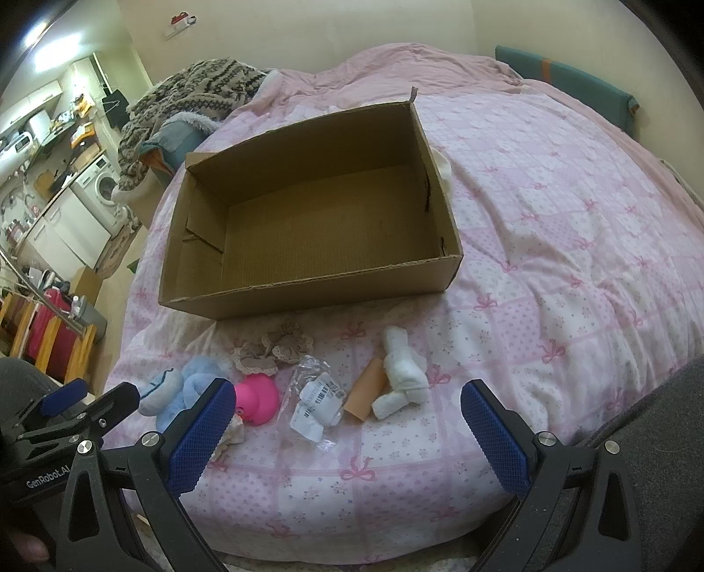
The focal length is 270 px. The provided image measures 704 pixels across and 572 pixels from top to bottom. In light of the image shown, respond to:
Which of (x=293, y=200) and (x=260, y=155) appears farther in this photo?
(x=293, y=200)

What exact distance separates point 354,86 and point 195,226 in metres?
1.133

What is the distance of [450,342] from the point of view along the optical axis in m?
0.219

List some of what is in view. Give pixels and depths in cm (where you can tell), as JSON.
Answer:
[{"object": "beige scrunchie", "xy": [273, 347], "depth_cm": 25.5}, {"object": "white rolled cloth", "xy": [402, 374], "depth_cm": 19.0}, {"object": "tan roll", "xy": [367, 390], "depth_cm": 20.7}, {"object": "clear packet", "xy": [314, 403]}, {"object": "blue plush", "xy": [176, 390], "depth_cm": 21.9}, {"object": "pink quilt", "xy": [549, 228], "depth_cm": 27.0}]

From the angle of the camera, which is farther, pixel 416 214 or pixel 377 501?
pixel 416 214

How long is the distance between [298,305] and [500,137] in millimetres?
541

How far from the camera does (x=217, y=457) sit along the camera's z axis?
0.654ft

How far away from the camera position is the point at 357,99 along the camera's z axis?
80.9 cm

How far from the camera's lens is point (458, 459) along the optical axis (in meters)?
0.159

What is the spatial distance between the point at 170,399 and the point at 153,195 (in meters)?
0.823

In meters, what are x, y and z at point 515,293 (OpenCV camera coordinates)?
(0.169, -0.012, 0.239)

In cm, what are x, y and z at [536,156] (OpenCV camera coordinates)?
(35.7, -28.6, 37.0)

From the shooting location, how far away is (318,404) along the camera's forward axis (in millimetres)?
194

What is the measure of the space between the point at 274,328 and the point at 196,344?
109 mm

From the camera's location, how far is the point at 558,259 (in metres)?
0.245

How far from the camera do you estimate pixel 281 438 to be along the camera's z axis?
0.208 metres

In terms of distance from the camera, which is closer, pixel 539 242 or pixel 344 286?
pixel 344 286

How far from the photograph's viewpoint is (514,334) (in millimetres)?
212
